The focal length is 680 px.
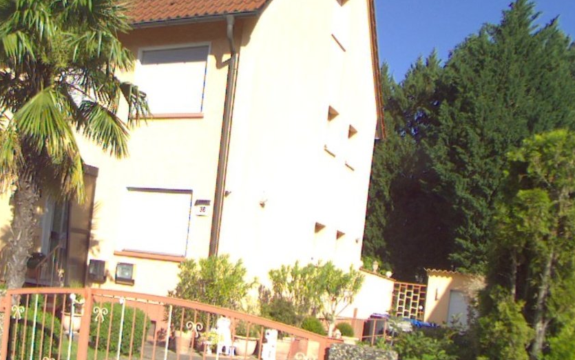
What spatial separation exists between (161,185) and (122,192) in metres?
0.97

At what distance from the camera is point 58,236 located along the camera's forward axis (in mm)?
14205

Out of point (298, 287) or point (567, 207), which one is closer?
point (567, 207)

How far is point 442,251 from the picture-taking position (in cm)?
3937

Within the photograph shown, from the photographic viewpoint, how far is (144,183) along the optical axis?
44.1ft

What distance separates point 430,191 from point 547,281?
3207 centimetres

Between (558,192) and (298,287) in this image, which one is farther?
(298,287)

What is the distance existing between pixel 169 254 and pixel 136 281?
88 centimetres

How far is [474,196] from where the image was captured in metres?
35.5

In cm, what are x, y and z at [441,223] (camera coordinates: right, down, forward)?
(843, 247, 4106)

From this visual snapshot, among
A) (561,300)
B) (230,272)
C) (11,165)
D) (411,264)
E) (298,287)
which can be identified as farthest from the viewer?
(411,264)

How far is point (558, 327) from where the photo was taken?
5.48 metres

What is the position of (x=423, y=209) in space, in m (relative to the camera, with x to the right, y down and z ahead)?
(7.09, 1.65, 39.19)

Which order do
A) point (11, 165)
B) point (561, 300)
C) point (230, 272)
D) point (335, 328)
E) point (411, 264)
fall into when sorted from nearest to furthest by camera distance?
point (561, 300) < point (11, 165) < point (230, 272) < point (335, 328) < point (411, 264)

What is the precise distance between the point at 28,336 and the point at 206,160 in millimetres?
6188

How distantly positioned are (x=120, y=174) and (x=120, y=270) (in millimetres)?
1917

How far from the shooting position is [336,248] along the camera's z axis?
745 inches

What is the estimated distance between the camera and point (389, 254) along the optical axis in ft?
131

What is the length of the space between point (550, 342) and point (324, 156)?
38.3ft

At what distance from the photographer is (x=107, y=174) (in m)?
13.8

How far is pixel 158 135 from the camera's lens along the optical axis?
13.5 meters

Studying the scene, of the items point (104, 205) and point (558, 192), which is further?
point (104, 205)

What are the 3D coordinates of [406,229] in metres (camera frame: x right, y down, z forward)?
(6.42, 2.73, 40.08)
